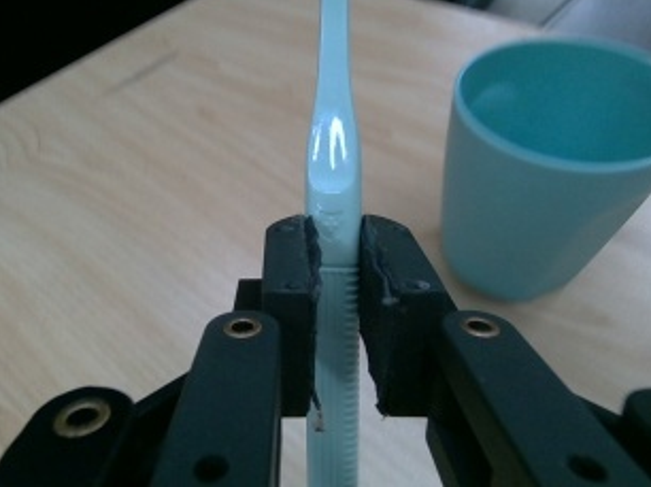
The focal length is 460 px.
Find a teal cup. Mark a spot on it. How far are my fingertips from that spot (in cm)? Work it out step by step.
Where the fingertips would meet: pixel (333, 258), depth ≈ 11.2 cm
Teal cup: pixel (575, 122), depth ≈ 22.0 cm
Forward = object depth - fingertip depth = 22.0 - 11.2 = 10.8 cm
Right of the fingertips ≈ 12.5 cm
Down from the fingertips ≈ -5.9 cm
Total distance = √(forward² + right² + down²) = √(10.8² + 12.5² + (-5.9)²) = 17.5 cm
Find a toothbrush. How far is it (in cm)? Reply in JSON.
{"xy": [332, 145], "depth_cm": 9.5}
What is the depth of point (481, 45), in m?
0.385
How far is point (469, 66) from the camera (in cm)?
19.6
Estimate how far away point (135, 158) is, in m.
0.339
